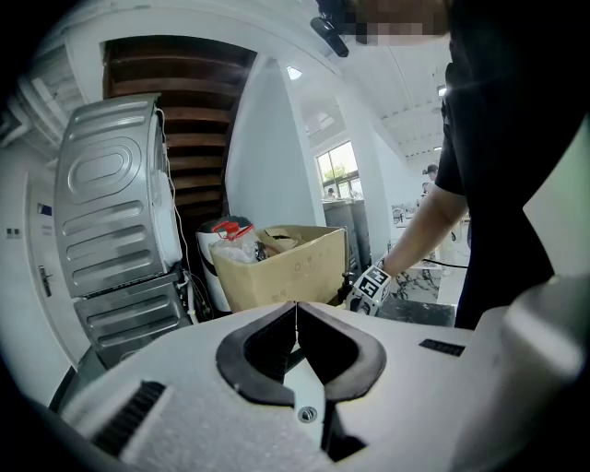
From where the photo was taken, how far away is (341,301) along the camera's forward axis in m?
0.529

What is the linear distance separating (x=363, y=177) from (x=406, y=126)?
2.977 metres

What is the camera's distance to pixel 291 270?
0.459 meters

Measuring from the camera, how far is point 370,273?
0.353 m

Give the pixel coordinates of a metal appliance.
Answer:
(111,213)

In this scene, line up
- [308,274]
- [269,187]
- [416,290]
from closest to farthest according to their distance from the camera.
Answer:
[308,274], [416,290], [269,187]

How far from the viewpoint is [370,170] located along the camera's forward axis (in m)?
1.288

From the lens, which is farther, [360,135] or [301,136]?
[360,135]

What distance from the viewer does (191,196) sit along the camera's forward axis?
1644mm

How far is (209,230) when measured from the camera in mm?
1101

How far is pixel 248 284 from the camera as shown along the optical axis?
0.390 meters

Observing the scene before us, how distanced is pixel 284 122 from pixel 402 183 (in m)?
5.465

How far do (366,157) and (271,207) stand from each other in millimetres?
1137

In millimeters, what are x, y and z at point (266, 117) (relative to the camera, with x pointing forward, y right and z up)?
(974, -248, 1008)

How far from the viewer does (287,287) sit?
44.9cm

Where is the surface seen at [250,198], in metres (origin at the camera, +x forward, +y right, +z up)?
(1.517, -0.520, 0.408)

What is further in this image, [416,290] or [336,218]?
[336,218]

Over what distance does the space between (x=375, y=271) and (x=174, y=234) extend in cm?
83.4
